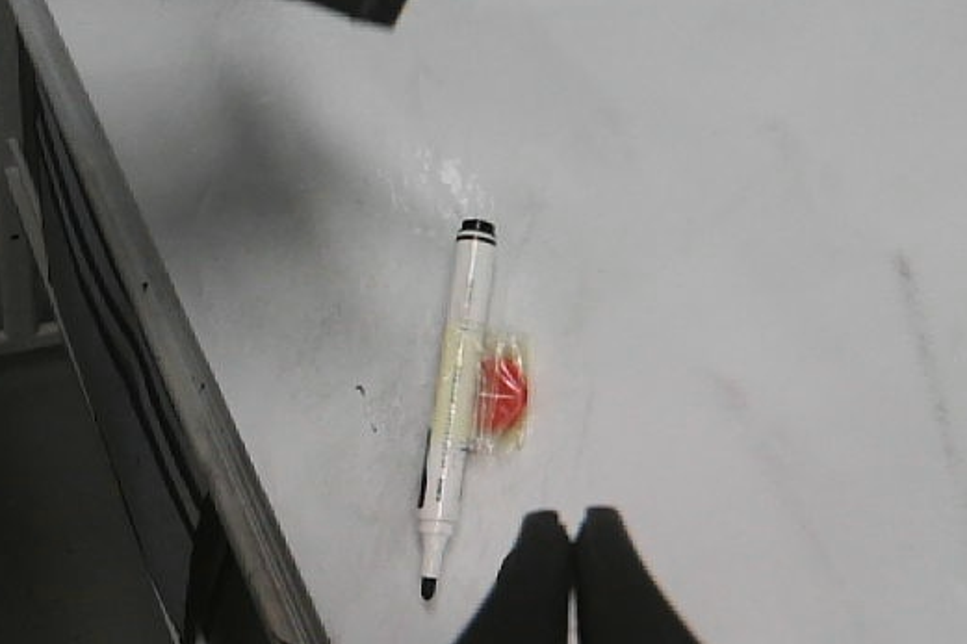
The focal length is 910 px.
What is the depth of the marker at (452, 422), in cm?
34.9
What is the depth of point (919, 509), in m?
0.288
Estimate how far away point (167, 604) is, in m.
0.713
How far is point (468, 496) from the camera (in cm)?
34.0
